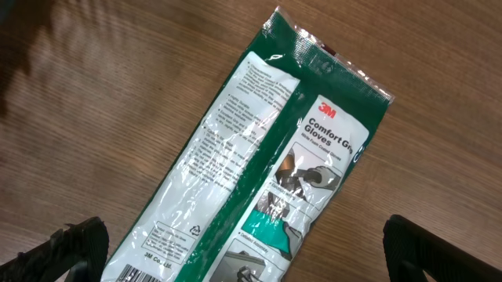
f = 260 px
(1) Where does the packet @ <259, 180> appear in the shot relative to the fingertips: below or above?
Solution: Above.
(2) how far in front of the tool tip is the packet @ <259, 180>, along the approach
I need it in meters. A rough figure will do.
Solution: Roughly 0.11 m.
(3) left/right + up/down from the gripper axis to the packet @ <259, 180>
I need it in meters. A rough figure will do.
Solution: 0.01 m to the right, 0.05 m down.
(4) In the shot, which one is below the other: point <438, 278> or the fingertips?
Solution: Point <438, 278>.
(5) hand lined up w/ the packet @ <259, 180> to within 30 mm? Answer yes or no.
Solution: No.
